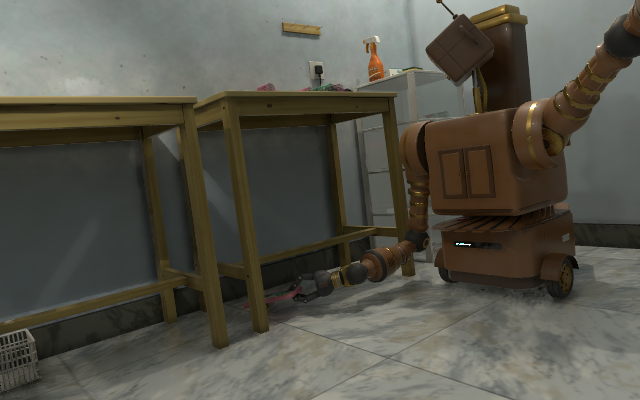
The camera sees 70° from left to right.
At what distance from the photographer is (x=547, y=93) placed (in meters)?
2.130

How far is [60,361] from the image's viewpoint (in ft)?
4.700

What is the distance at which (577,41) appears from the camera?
2.003 metres

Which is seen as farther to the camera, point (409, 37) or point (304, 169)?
point (409, 37)

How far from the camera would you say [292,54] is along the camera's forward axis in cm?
212.9

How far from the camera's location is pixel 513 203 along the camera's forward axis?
138.7 centimetres

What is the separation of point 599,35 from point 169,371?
6.820 ft

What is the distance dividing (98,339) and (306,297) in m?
0.725

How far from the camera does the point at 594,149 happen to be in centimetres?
201.1

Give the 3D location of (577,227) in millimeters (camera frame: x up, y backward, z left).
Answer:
(-126, -2102, -1176)

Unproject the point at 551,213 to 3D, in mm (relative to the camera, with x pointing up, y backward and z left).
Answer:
(-46, -1557, -783)

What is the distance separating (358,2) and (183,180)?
136.5 centimetres

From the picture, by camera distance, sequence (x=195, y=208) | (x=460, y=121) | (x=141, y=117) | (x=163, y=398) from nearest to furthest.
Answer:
1. (x=163, y=398)
2. (x=141, y=117)
3. (x=195, y=208)
4. (x=460, y=121)

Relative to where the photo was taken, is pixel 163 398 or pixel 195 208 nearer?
pixel 163 398

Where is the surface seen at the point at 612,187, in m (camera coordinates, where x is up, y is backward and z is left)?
(0.054, -1.978, -1.257)

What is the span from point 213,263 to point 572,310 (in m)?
1.061

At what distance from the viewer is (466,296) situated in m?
1.584

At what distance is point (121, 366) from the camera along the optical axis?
52.45 inches

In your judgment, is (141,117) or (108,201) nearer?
(141,117)

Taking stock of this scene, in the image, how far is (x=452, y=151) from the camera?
151.5 cm

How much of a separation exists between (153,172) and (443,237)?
3.467 ft

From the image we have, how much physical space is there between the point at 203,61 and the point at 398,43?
4.016 feet

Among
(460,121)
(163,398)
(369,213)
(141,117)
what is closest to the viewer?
(163,398)
